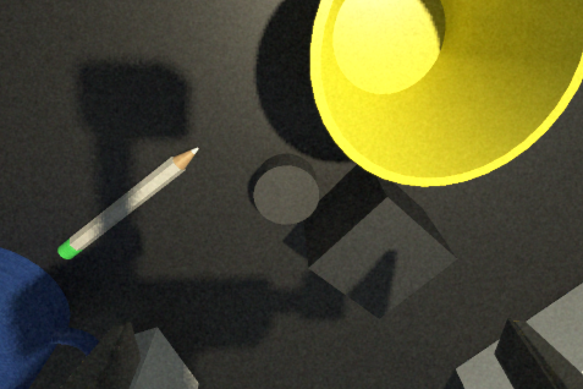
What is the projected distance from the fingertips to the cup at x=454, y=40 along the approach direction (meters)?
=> Approximately 0.105 m.
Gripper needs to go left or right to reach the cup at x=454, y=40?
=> Right.
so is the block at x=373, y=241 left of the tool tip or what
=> No.
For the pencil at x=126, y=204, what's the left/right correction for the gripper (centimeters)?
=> 9.4 cm to the left.
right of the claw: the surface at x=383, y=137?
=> Yes.
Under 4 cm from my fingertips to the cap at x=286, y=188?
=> No.
